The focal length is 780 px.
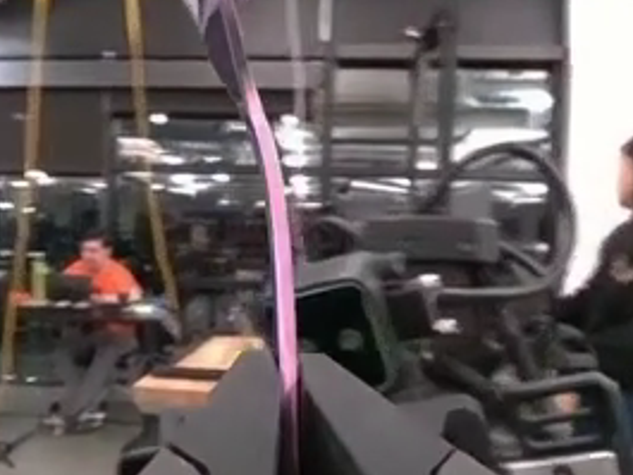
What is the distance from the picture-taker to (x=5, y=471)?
335.7cm

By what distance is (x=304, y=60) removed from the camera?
4680 mm

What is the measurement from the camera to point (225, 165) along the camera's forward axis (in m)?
4.666

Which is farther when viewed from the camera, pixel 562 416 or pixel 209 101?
pixel 209 101

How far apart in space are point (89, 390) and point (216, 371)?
7.158ft

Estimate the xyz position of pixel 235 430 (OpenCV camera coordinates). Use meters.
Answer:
(-0.008, 0.020, 0.079)

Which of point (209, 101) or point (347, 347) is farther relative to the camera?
point (209, 101)

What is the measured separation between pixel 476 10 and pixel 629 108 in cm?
104.7

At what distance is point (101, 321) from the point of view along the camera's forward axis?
12.556 feet

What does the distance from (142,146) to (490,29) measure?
2199mm

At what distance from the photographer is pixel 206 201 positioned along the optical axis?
462.8 cm

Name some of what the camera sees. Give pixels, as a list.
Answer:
- slim iridescent blue-purple fork (256,101)

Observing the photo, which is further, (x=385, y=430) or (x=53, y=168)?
(x=53, y=168)

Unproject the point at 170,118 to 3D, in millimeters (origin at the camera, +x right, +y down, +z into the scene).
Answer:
(-892, -723, 4635)

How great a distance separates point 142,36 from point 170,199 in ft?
3.280

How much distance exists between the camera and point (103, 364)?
3.939 metres

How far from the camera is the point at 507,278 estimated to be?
0.348 meters

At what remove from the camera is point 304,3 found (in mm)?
4706
